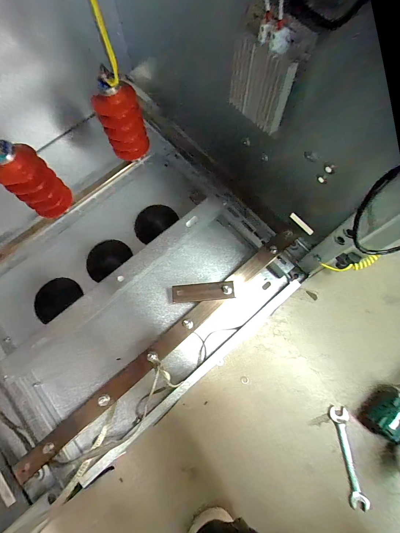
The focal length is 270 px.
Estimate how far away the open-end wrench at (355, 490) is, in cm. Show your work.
Edges: (336, 406), (361, 510)
Real span parallel to the image plane: about 22.0 cm
Span in pixels = sqrt((361 - 336)^2 + (510 - 406)^2) = 107 px
Depth = focal length * real span / span in pixels = 270 * 22.0 / 107 = 55.5 cm
